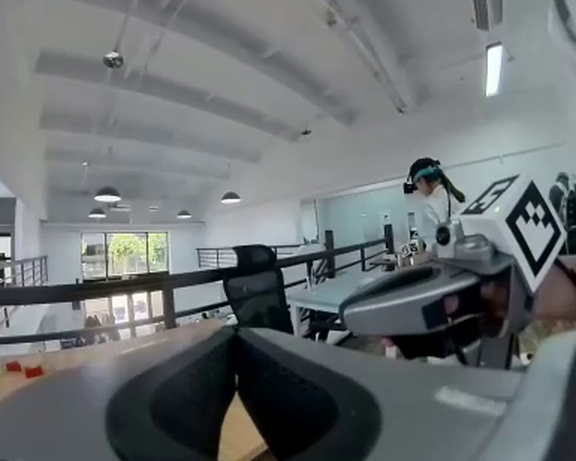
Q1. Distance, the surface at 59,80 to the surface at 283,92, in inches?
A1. 148.4 in

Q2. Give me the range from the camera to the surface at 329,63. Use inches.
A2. 119.1 in

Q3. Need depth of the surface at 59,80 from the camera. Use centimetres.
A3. 180.9 cm

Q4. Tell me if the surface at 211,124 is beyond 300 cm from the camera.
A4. yes

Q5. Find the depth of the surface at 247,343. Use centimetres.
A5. 9.8 cm

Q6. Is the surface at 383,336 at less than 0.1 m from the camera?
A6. no

